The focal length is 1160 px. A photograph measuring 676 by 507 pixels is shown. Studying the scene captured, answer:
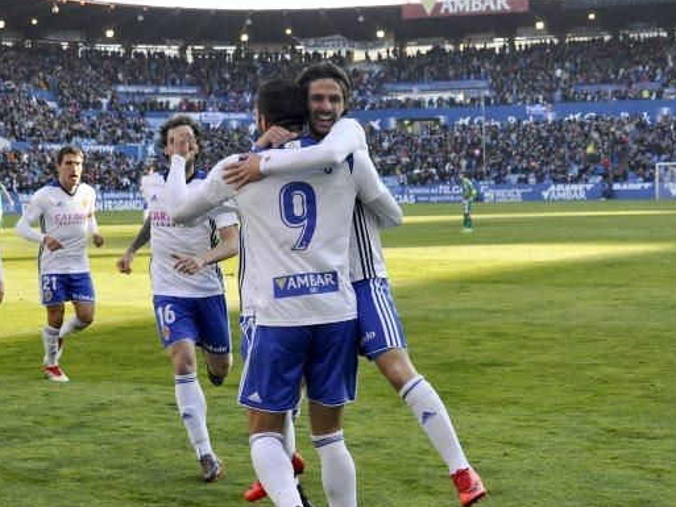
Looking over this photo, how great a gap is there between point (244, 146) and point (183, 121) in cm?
6885

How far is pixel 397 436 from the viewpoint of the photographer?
28.2 feet

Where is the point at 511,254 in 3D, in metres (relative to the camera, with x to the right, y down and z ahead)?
(3.98, 0.03, 26.77)

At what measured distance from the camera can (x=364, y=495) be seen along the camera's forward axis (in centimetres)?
686

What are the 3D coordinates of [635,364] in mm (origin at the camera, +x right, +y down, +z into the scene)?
(2999, 1119, 11829)

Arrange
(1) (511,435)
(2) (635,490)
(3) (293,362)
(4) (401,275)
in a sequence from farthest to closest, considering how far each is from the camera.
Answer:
1. (4) (401,275)
2. (1) (511,435)
3. (2) (635,490)
4. (3) (293,362)

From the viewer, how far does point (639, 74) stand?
8048 centimetres

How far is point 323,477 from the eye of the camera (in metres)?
5.44

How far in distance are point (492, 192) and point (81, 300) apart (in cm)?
5777

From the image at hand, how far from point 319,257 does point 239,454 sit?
332cm

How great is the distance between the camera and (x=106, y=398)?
10.3 meters

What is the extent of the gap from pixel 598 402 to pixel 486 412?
1050mm

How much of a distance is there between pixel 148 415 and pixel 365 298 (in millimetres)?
4582

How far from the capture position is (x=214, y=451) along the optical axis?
8242 millimetres

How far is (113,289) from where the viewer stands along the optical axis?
20.5 m

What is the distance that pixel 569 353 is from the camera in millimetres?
12630

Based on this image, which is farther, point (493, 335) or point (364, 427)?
point (493, 335)

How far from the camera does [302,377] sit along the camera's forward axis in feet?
17.7

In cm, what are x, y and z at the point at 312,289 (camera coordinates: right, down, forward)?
(-11, 16, 522)

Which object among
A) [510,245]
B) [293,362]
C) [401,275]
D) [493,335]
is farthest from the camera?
[510,245]

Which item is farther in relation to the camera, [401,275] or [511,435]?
[401,275]

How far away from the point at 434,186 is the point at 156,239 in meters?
61.2

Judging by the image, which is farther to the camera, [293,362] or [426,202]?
[426,202]
